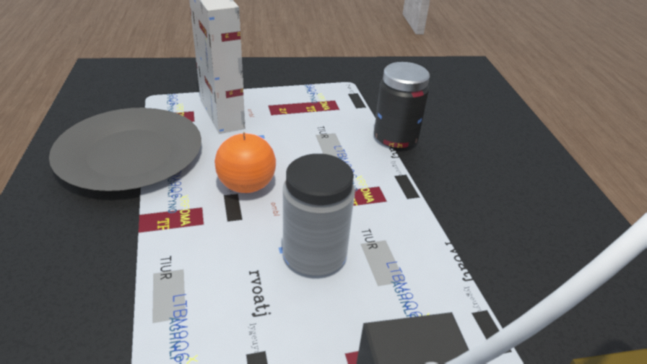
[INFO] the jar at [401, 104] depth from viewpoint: 64.7 centimetres.
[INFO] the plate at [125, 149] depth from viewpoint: 65.5 centimetres.
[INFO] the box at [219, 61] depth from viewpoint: 63.6 centimetres.
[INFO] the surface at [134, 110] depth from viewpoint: 70.9 centimetres.
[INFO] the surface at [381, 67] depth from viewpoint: 89.8 centimetres.
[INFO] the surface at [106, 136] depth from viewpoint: 67.4 centimetres.
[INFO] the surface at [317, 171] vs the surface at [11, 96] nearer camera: The surface at [317, 171].
